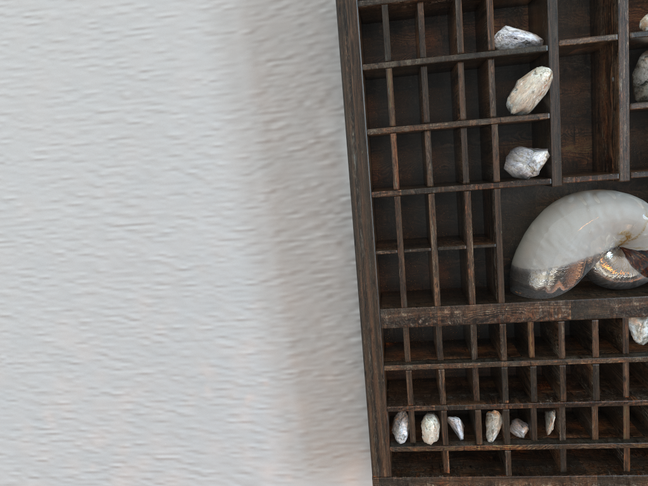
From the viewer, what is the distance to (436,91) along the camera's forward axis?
0.42m

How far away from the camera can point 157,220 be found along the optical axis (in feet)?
1.58

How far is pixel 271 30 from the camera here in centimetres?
45

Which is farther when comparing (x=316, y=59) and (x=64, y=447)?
(x=64, y=447)

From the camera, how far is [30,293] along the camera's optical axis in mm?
503

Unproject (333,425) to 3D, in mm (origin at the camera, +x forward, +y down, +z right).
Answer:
(479, 159, 8)

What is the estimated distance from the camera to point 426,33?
0.42 metres

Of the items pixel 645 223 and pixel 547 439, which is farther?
pixel 547 439

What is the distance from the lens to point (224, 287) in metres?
0.48

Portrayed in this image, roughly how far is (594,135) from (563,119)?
24mm

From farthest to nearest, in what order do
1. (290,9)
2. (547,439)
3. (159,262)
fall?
(159,262) → (290,9) → (547,439)

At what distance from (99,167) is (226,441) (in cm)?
26

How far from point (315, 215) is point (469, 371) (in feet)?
0.56

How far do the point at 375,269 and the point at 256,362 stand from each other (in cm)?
15

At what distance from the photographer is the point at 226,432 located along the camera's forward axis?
0.49m

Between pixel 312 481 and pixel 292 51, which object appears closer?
pixel 292 51

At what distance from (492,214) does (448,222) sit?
0.05m

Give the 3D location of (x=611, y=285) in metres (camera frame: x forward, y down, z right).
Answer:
(0.39, 0.03, 0.20)

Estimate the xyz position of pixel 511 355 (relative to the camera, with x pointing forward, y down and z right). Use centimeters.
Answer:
(40, 8, 14)

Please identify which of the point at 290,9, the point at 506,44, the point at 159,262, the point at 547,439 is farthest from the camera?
the point at 159,262

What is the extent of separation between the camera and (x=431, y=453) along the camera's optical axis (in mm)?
446

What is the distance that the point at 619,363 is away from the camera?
394 mm

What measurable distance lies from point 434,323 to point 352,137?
142mm
